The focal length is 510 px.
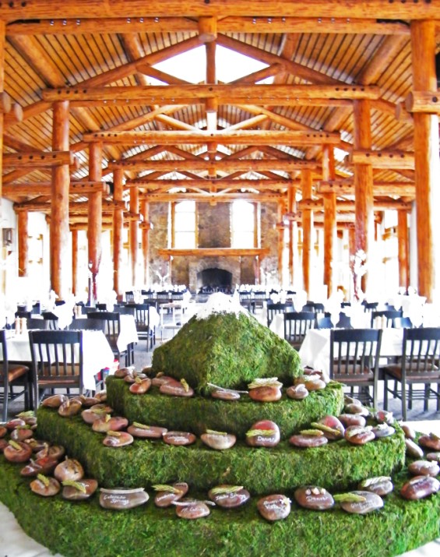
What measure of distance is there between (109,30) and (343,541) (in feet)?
24.0

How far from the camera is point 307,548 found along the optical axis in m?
1.30

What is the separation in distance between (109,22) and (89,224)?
6.11 m

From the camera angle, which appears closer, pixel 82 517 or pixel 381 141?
pixel 82 517

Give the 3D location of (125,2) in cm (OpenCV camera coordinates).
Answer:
(-112, -329, 614)

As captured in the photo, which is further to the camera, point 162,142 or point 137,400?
point 162,142

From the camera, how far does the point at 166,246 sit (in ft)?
76.5

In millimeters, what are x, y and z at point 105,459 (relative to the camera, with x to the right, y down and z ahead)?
(-327, 517, 1471)

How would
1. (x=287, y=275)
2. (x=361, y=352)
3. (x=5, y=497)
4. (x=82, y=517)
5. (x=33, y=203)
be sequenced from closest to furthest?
1. (x=82, y=517)
2. (x=5, y=497)
3. (x=361, y=352)
4. (x=33, y=203)
5. (x=287, y=275)

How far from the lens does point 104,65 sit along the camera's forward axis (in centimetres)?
1034

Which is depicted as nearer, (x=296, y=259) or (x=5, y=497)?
(x=5, y=497)

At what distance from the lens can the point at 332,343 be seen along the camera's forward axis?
4.07m

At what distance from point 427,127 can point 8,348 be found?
19.3ft

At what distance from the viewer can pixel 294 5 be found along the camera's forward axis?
20.4 feet

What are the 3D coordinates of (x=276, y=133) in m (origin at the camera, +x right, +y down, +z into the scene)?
(1.40, -3.55, 12.62)

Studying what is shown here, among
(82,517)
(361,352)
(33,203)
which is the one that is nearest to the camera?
(82,517)

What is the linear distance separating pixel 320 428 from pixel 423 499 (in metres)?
0.34

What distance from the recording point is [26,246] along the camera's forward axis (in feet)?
56.4

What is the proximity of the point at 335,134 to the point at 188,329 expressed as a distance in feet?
38.8

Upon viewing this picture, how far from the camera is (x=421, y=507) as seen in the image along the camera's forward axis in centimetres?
141

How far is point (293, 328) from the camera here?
254 inches

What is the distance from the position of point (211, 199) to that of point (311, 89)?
514 inches

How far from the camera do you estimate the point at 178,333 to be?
1896 mm
